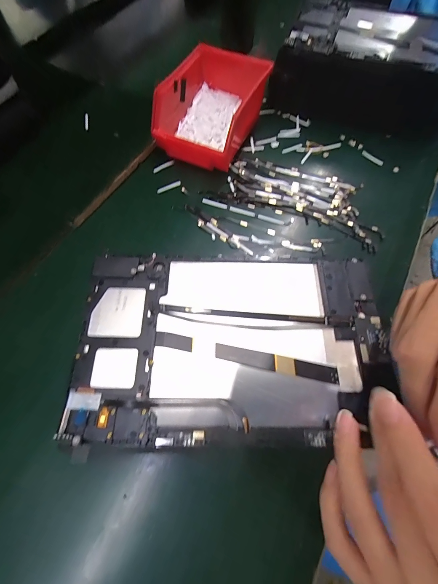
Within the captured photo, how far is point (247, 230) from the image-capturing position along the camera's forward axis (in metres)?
0.325

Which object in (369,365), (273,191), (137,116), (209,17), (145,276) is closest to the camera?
(369,365)

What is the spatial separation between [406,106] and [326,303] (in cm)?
31.5

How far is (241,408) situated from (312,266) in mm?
135

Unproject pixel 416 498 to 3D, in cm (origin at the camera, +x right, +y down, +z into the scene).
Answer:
(8.5, 8.8, 11.9)

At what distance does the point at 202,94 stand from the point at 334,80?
17.7cm

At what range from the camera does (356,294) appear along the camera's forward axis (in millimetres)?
233

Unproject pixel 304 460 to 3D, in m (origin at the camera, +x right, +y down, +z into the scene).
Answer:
(0.057, 0.113, 0.187)

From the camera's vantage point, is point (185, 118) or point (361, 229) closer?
point (361, 229)

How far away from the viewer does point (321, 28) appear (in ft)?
1.262

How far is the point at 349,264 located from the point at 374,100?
0.270 meters

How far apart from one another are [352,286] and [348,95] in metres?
0.296

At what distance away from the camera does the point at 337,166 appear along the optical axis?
377 mm

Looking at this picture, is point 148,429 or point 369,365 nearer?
point 148,429

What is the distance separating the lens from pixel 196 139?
37.0 centimetres

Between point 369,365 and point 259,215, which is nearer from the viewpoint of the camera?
point 369,365

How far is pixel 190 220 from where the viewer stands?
332 millimetres

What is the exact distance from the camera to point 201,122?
372 millimetres

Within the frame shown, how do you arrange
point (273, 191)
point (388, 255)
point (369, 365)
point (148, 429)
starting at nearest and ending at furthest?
point (148, 429), point (369, 365), point (388, 255), point (273, 191)

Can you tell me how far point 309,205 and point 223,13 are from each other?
40.1 cm

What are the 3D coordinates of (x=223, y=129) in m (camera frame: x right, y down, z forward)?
(0.006, -0.218, 0.372)

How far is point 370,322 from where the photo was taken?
22.5 centimetres

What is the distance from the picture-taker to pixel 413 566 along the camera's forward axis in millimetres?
122
